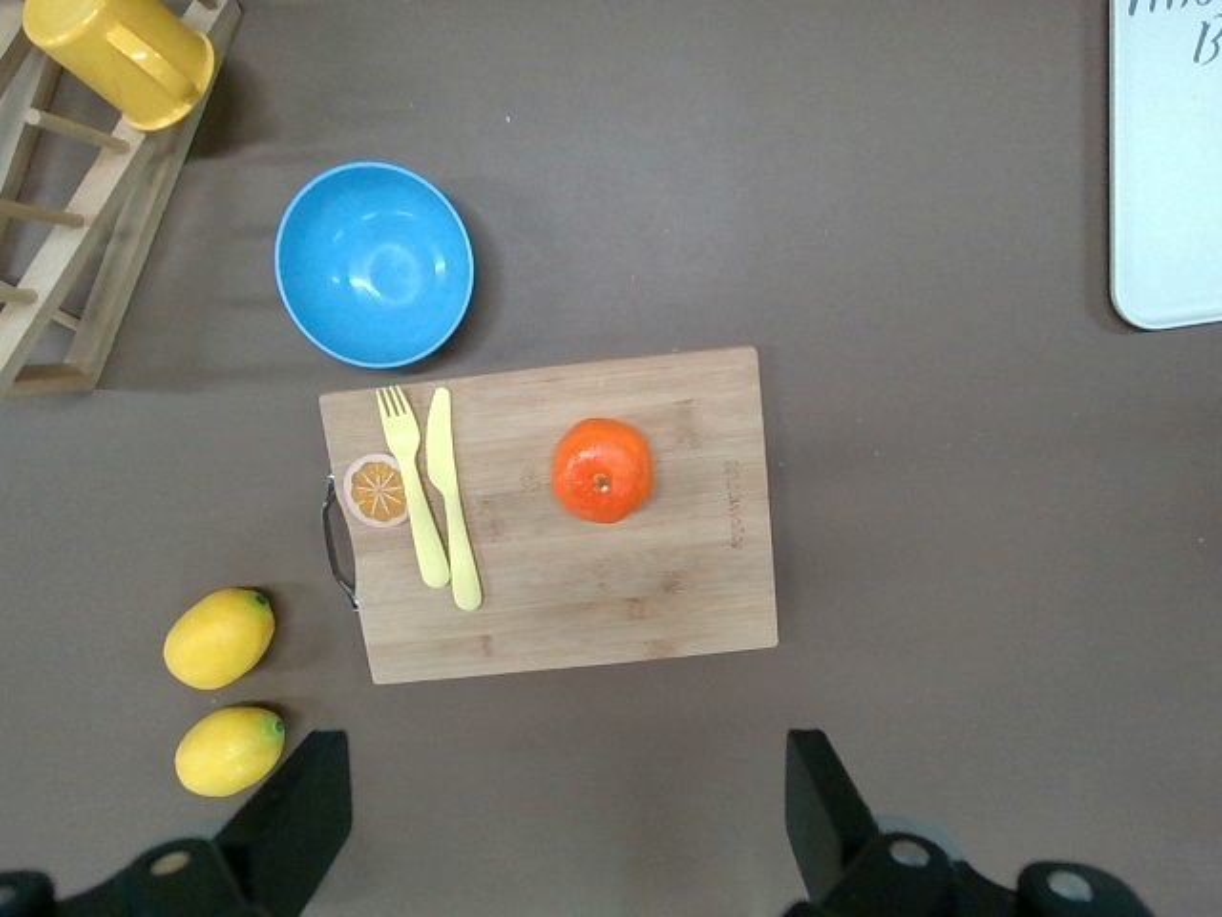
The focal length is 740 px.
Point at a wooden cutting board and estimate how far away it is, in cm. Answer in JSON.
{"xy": [673, 581], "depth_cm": 57.5}
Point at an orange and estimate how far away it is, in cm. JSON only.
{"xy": [604, 459], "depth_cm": 50.2}
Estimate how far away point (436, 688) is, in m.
0.610
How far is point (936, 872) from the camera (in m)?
0.100
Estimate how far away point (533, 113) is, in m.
0.528
